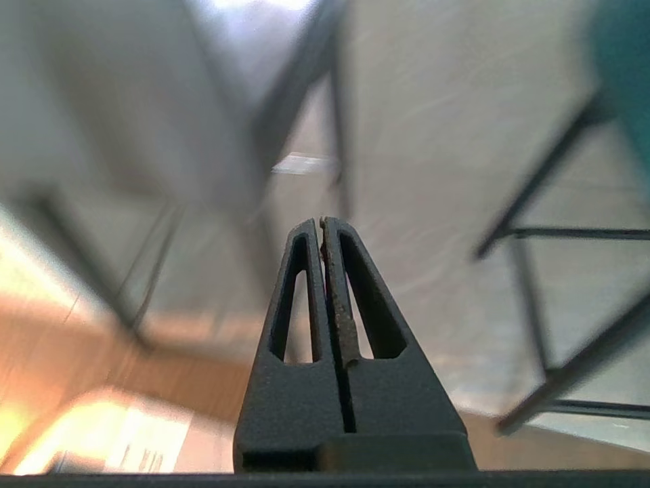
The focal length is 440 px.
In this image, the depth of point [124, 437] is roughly 23.6 in.
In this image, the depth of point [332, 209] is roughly 45.8 in.
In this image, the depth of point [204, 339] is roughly 37.6 in.
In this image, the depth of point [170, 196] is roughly 17.3 in.
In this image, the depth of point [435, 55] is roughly 58.5 in.
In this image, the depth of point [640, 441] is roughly 31.9 in.
